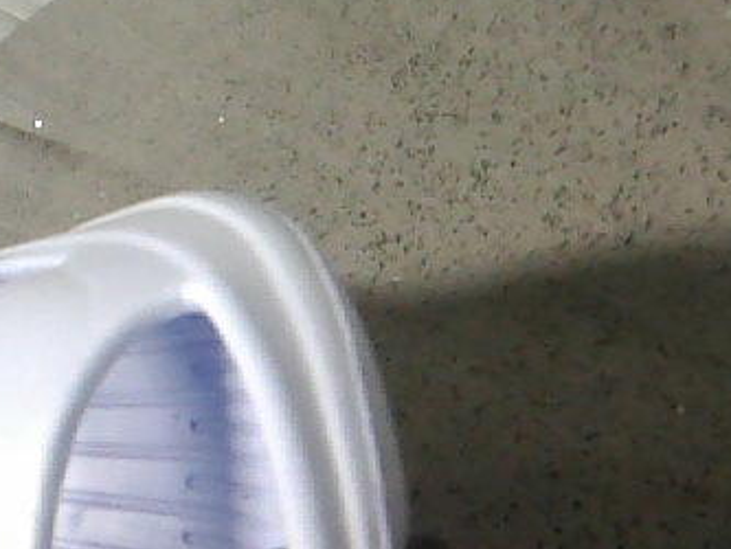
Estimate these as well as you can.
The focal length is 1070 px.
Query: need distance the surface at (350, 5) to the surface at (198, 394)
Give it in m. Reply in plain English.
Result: As the crow flies, the surface at (350, 5) to the surface at (198, 394) is 0.287 meters.
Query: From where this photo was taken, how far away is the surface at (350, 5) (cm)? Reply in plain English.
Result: Seen from the camera, the surface at (350, 5) lies at a depth of 40.9 centimeters.
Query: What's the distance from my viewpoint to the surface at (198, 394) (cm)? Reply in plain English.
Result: The distance between the lens and the surface at (198, 394) is 14.7 centimeters.
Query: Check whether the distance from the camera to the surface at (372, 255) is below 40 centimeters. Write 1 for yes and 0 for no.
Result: 1
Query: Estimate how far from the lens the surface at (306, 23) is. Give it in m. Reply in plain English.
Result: Along the camera's viewing axis, the surface at (306, 23) is 0.433 meters out.
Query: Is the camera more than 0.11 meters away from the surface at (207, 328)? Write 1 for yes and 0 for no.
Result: 1
